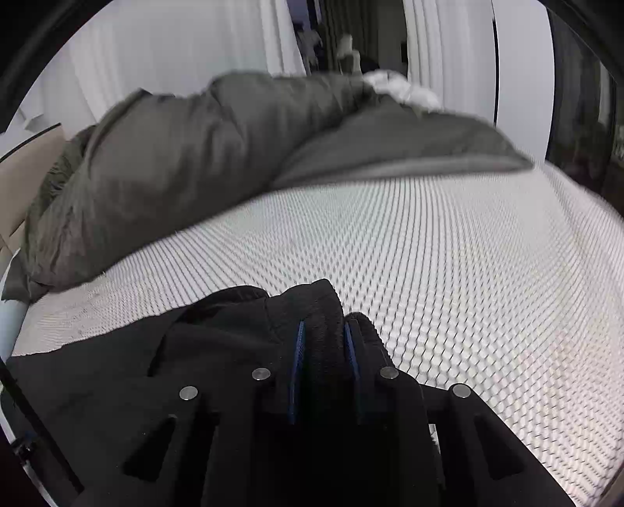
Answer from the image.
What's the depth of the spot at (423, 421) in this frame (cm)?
The camera is 5.4 centimetres from the spot at (423, 421).

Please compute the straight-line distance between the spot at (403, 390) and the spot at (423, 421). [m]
0.015 metres

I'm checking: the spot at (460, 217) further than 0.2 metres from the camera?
Yes

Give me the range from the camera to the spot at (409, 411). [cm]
5.9 centimetres from the camera.

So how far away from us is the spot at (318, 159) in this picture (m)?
It's roughly 0.407 metres from the lens.

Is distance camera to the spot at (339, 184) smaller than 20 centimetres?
No

